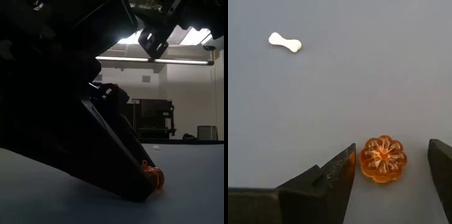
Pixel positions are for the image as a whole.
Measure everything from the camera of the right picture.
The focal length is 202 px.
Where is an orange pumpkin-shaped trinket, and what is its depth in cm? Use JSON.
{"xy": [383, 159], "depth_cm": 9.8}
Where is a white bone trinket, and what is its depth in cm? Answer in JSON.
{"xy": [285, 42], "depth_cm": 14.5}
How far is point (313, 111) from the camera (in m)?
0.120
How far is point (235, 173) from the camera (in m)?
0.101
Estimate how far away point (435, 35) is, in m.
0.155
